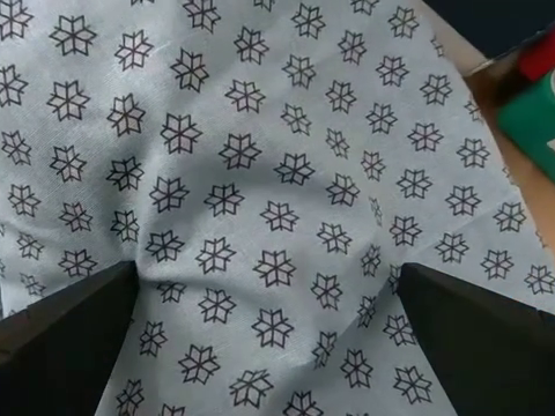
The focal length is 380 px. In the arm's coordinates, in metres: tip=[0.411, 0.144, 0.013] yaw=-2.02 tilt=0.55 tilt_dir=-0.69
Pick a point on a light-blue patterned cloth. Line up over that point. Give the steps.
Light-blue patterned cloth: pixel (232, 198)
Where the gripper would land: (270, 276)
Error right in the image ≈ -0.011 m
Error up in the image ≈ 0.021 m
Image right, in the arm's axes = (cos(yaw), sin(yaw)) = (cos(-2.02), sin(-2.02)) = (-0.434, -0.901)
Image up, in the arm's axes = (-sin(yaw), cos(yaw)) = (0.901, -0.434)
Move = error right * image right + error up * image up = -0.011 * (-0.434, -0.901) + 0.021 * (0.901, -0.434) = (0.024, 0.001) m
Goal = tip + move = (0.411, 0.144) + (0.024, 0.001) = (0.435, 0.145) m
Distance to move = sqrt(0.024^2 + 0.001^2) = 0.024 m
Already lined up (within 0.02 m)? 0.024 >= 0.02, so no
